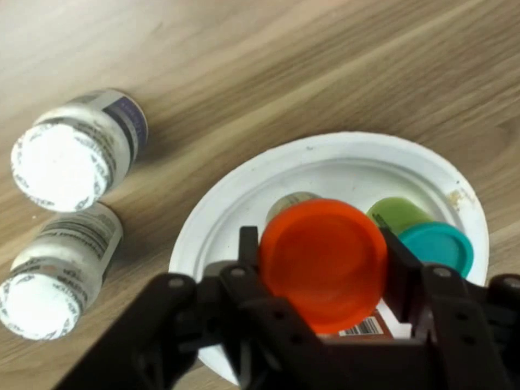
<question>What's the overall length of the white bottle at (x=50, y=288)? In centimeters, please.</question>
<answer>8.7 centimeters.</answer>
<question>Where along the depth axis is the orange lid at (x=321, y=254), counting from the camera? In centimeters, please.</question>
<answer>15.2 centimeters.</answer>
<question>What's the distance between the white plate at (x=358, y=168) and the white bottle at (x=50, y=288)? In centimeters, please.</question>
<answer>18.5 centimeters.</answer>
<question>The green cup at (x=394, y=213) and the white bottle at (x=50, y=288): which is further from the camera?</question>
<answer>The green cup.</answer>
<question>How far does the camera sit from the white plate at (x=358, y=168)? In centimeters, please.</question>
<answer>25.2 centimeters.</answer>
